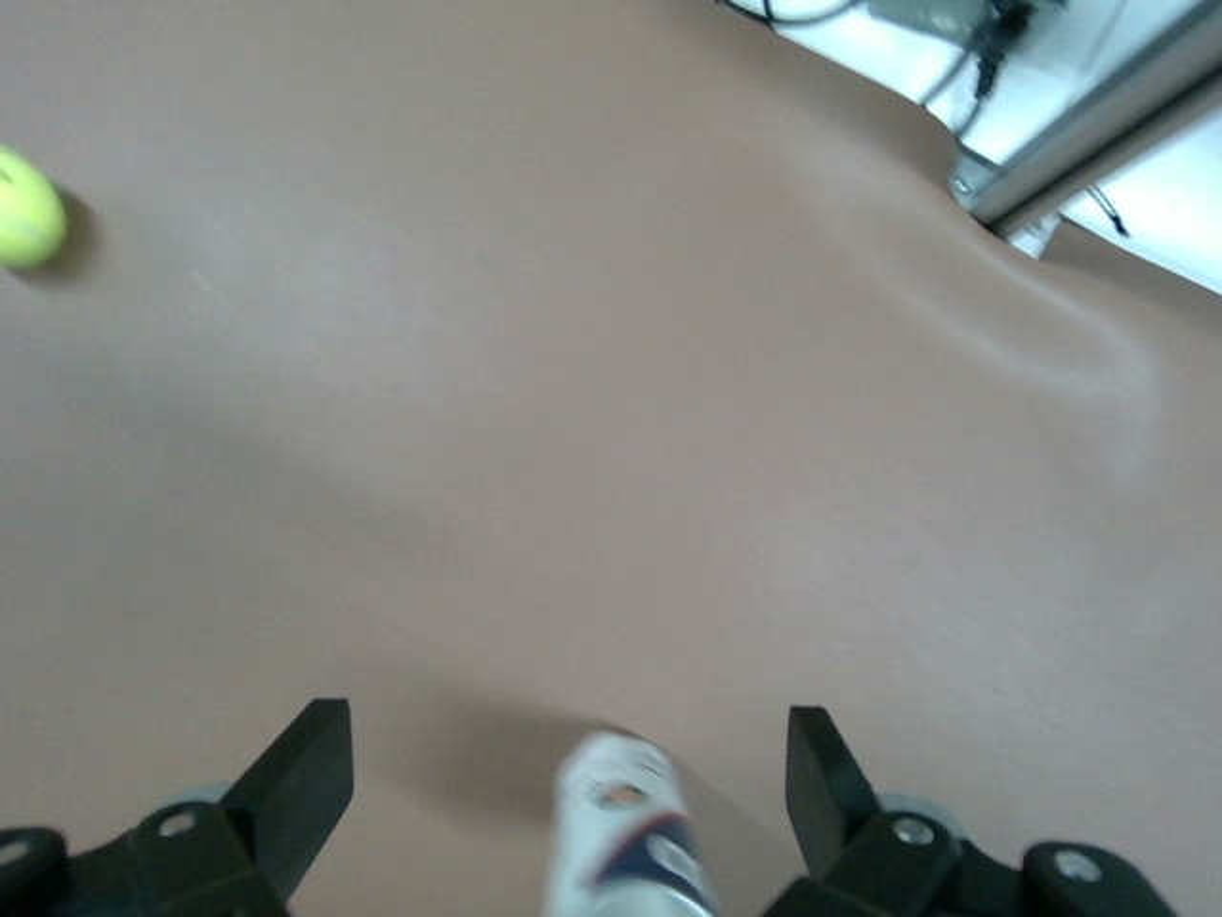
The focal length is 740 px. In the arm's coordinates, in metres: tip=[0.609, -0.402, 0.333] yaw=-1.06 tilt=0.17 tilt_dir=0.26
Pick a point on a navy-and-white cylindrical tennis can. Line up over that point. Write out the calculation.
Navy-and-white cylindrical tennis can: pixel (625, 860)
Going straight down, the gripper lands at: (583, 596)
Offset right in the image ≈ 0.019 m
Offset up in the image ≈ -0.107 m
Image right, in the arm's axes = (cos(yaw), sin(yaw)) = (cos(-1.06), sin(-1.06)) = (0.489, -0.872)
Image up, in the arm's axes = (-sin(yaw), cos(yaw)) = (0.872, 0.489)
Move = offset right * image right + offset up * image up = 0.019 * (0.489, -0.872) + (-0.107) * (0.872, 0.489) = (-0.084, -0.069) m
Target = tip + move = (0.609, -0.402) + (-0.084, -0.069) = (0.525, -0.471) m
Length of the move = sqrt((-0.084)^2 + (-0.069)^2) = 0.109 m
Lined up to begin with (within 0.02 m)? 0.109 >= 0.02, so no
